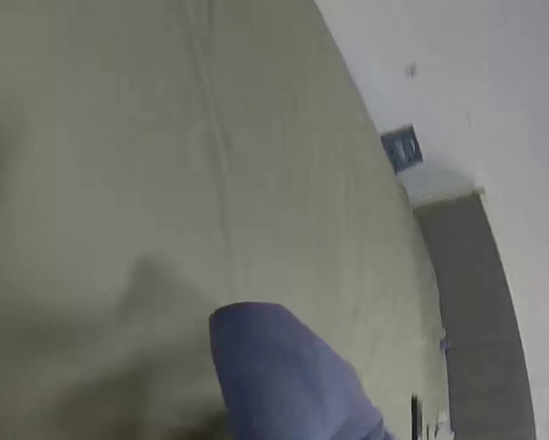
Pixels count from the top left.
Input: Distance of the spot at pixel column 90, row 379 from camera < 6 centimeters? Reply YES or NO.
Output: NO
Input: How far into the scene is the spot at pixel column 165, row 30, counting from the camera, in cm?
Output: 21.0 centimeters
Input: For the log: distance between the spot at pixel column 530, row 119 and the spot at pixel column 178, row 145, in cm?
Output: 142.9 centimeters
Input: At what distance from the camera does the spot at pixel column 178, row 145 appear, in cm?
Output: 19.3 centimeters
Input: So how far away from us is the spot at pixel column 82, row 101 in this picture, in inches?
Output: 5.5 inches
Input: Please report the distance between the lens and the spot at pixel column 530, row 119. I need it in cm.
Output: 110.4 centimeters
